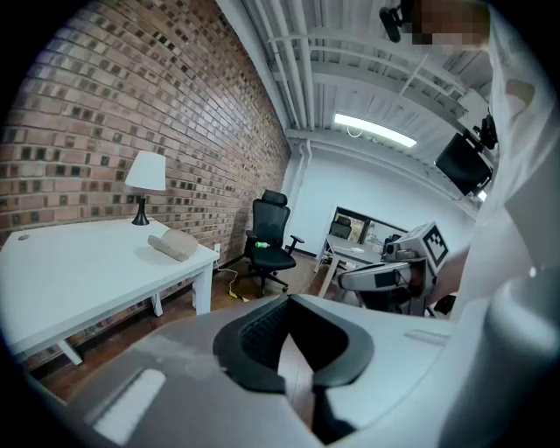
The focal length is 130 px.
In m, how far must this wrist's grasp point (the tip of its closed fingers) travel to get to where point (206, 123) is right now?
1.340

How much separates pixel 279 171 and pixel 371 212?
2.656 m

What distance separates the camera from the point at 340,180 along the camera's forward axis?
3.020m

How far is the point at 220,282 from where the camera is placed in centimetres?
154.7

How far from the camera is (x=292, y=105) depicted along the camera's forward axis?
1.800 meters

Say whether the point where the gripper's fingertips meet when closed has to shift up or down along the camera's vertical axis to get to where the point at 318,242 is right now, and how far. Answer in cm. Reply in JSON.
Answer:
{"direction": "down", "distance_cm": 36.2}

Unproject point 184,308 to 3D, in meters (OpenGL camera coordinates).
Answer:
(-0.945, -0.787, -0.968)

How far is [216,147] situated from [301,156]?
2438 mm

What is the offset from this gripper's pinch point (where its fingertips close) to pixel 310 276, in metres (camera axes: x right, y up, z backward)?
(0.485, -0.856, -2.187)

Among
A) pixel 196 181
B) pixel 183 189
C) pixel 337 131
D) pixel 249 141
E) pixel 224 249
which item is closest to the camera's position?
pixel 183 189

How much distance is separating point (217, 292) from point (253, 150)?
200.0 centimetres

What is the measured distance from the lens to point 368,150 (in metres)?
2.483

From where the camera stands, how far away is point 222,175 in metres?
1.386

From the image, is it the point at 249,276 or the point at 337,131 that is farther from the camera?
the point at 337,131

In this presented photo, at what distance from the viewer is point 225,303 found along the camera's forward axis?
1.244m

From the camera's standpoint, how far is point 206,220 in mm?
1398

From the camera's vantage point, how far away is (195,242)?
47.9 cm

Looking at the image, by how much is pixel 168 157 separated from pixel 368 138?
3617mm

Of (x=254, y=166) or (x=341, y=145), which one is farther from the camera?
(x=341, y=145)

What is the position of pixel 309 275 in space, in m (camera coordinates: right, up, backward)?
(0.478, -0.895, -2.306)

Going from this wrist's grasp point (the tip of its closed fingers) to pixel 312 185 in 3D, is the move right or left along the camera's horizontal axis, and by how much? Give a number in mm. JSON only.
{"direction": "right", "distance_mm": 718}

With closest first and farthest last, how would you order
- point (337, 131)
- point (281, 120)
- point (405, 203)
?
point (281, 120) < point (337, 131) < point (405, 203)

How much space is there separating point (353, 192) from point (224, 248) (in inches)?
123.04

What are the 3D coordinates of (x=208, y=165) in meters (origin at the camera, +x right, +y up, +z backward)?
(-0.716, 0.583, -1.111)

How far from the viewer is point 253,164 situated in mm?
2012

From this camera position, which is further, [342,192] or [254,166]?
[342,192]

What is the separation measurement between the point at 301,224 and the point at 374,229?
1936mm
